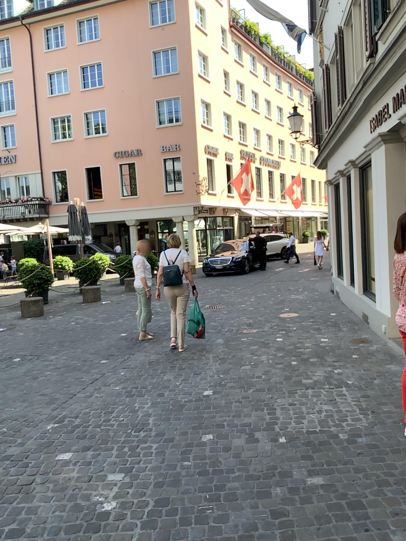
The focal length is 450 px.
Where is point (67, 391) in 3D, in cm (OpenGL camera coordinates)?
(-147, -132, -488)

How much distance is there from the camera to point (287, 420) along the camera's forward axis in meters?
3.68

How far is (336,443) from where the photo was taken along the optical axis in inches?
127

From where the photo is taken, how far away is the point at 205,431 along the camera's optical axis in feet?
11.9

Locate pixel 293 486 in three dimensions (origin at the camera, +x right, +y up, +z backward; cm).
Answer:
(54, -131, -273)

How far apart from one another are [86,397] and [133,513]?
219cm

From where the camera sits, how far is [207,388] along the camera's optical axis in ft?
15.1

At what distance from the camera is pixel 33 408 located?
443 centimetres

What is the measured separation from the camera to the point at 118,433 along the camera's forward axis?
372 centimetres

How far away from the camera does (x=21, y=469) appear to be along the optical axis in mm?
3217

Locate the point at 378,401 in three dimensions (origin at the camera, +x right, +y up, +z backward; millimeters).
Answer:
(1518, -1153, -3926)

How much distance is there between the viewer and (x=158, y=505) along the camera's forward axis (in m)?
2.67

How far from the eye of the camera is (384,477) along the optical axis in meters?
2.74

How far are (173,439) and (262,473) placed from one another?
868 mm
